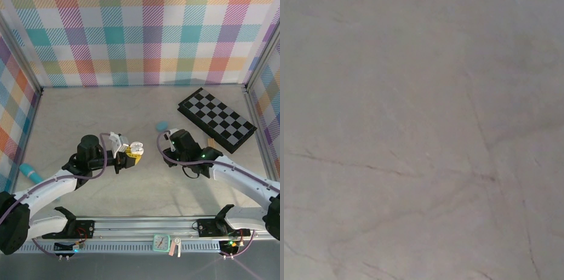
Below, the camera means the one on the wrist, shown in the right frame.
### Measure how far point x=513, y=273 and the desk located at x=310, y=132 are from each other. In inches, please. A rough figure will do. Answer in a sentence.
A string stretched from point x=513, y=273 to the desk located at x=310, y=132 would measure 5 in.

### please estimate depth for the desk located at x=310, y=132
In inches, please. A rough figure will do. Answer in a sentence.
From the lens, the desk located at x=310, y=132 is about 10 in away.

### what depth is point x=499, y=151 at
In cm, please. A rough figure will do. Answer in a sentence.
Relative to the camera, point x=499, y=151 sits at a depth of 24 cm.

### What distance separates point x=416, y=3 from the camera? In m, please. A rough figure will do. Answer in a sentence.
Measured from the camera, point x=416, y=3 is 0.27 m away.

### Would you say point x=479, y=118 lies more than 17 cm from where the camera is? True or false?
true

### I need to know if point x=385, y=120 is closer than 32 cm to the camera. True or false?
true

